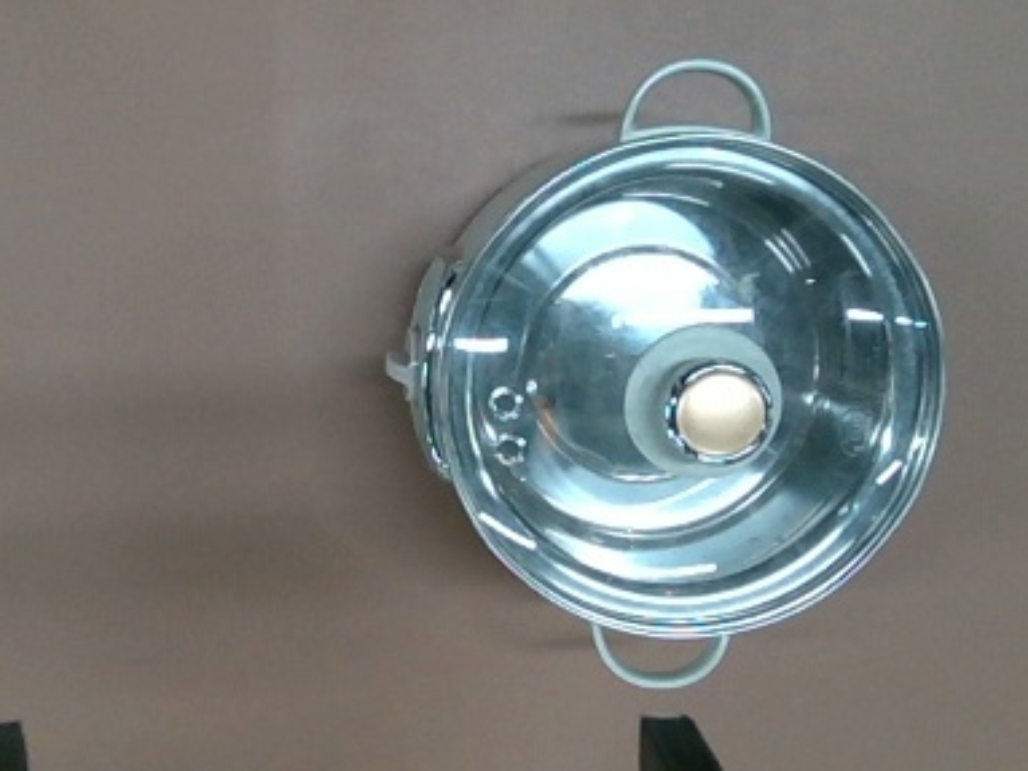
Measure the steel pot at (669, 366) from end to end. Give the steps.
Actual size ≈ 24.2 cm
Edges: (479, 533), (887, 223)
Size in the image = √((887 - 479)² + (533 - 223)²) = 512 px
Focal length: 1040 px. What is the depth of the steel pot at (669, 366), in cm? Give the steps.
Distance from the camera = focal length · actual size / size in the image = 1040 · 24.2 / 512 = 49.2 cm
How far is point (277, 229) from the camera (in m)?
0.614
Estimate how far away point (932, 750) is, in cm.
64.7
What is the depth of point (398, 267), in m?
0.616
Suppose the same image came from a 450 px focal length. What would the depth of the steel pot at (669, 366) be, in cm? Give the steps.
Distance from the camera = focal length · actual size / size in the image = 450 · 24.2 / 512 = 21.3 cm
